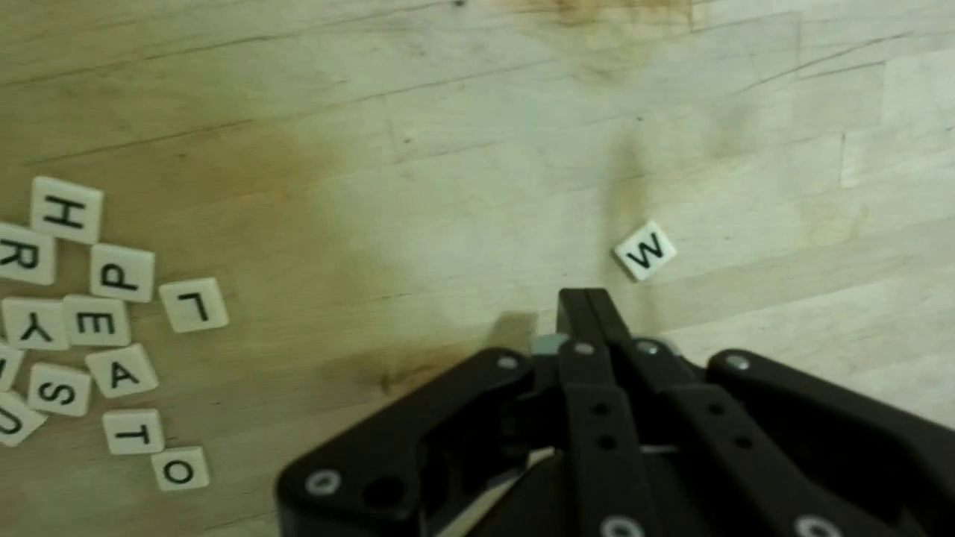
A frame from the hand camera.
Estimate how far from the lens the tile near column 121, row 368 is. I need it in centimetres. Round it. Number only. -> 20
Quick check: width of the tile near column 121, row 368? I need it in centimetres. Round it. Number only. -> 2
